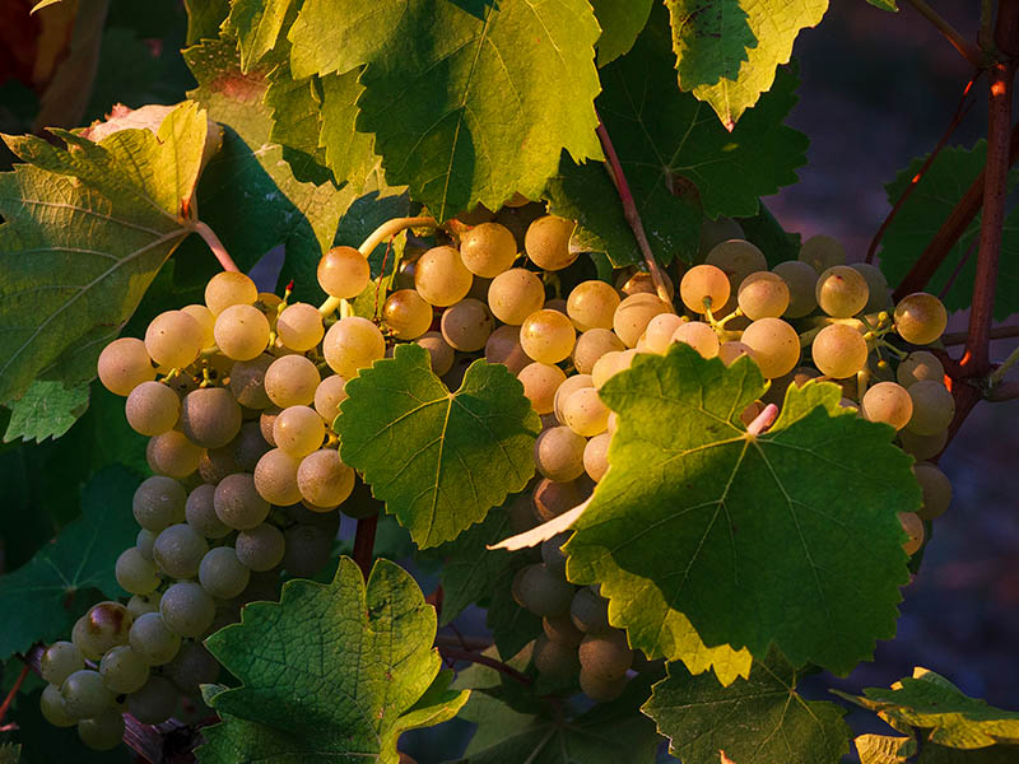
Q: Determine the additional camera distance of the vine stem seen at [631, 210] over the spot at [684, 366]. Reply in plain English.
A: The vine stem seen at [631, 210] is farther by 6.7cm.
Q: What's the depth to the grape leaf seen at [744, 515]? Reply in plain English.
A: Maybe 40.8cm.
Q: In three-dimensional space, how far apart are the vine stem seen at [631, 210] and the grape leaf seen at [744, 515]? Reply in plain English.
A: It's about 10.6cm.
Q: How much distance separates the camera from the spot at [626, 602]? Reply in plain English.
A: Approximately 41.5cm.
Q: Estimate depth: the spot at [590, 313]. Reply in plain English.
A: The depth is 45.9cm.
